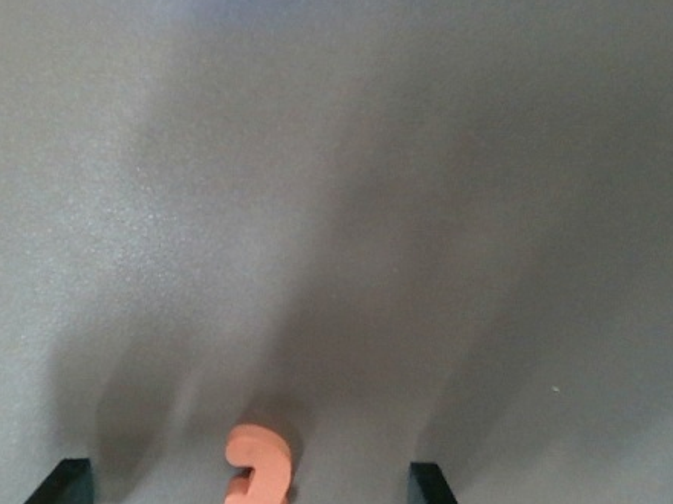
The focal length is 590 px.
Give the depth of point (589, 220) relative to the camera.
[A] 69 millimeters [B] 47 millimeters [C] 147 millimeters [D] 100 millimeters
C

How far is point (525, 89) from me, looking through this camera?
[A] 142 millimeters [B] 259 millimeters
A

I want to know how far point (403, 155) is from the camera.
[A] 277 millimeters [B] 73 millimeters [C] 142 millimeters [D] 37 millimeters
C

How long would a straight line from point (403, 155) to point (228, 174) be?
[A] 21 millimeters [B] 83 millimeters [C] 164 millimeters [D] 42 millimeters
D

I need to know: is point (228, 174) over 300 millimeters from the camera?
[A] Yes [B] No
B

